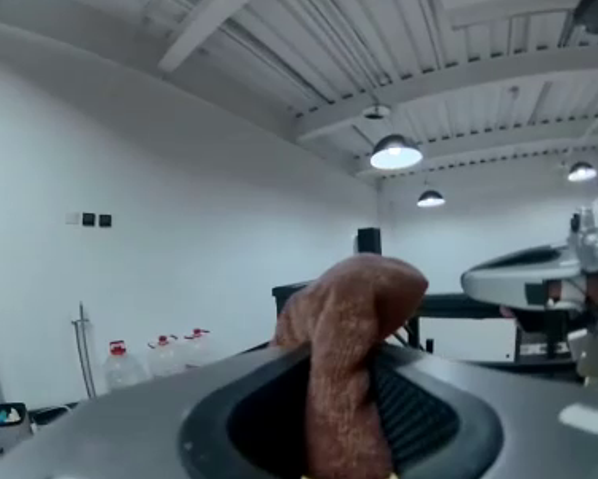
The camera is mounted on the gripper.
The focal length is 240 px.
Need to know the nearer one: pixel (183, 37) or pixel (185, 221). pixel (183, 37)
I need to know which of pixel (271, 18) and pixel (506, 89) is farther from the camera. pixel (506, 89)
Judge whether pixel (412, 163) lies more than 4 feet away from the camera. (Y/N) Y
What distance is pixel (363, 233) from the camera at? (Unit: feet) 6.0
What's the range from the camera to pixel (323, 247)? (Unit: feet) 11.4
